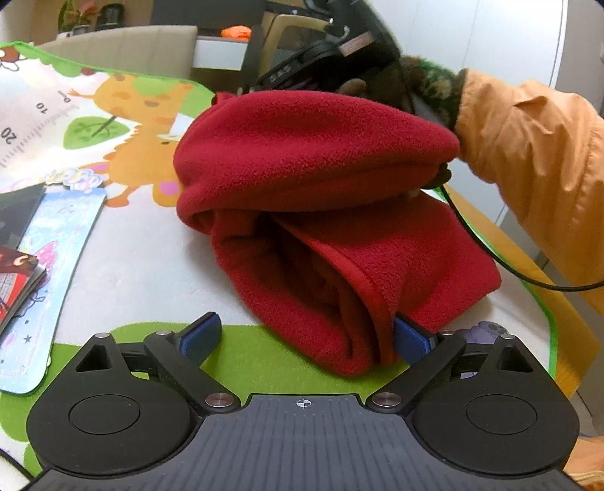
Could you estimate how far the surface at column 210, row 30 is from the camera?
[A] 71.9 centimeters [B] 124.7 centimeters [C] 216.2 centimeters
B
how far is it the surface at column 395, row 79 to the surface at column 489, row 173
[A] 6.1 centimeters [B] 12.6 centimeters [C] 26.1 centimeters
B
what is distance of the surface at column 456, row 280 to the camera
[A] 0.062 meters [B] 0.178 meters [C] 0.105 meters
B
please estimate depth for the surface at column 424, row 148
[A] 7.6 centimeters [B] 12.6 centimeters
B
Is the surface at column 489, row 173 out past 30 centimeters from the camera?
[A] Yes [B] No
B
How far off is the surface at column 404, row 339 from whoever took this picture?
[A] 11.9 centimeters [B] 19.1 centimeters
A
